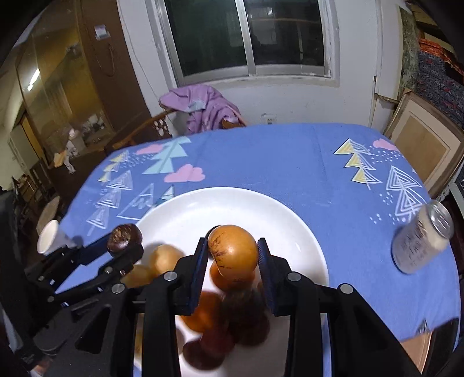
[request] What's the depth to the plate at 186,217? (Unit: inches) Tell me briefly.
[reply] The plate at 186,217 is at a depth of 9.8 in.
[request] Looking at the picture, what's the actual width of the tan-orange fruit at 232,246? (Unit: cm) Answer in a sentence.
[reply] Side to side, the width of the tan-orange fruit at 232,246 is about 3.0 cm.
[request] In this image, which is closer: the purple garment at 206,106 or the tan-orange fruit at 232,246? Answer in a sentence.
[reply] Between the purple garment at 206,106 and the tan-orange fruit at 232,246, the one that comes first in depth is the tan-orange fruit.
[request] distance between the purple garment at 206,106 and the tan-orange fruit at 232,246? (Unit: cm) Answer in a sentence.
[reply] The segment joining the purple garment at 206,106 and the tan-orange fruit at 232,246 has a length of 88.1 cm.
